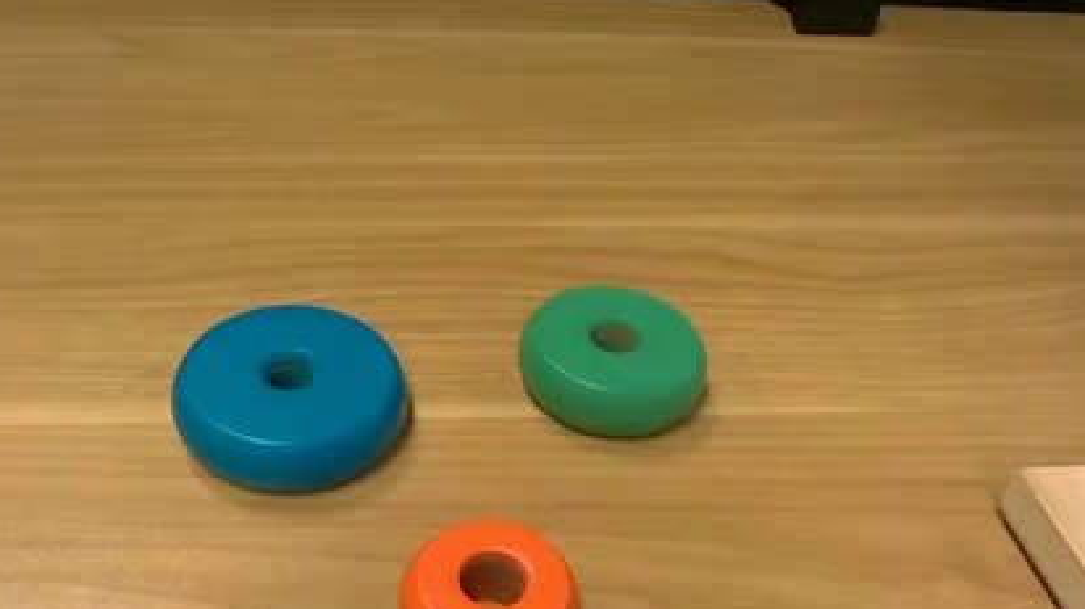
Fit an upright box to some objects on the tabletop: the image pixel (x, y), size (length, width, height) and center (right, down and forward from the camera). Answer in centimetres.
1. blue ring: [279, 397], [6.3, 6.0, 1.9], [-7.2, 2.9, 29.1] cm

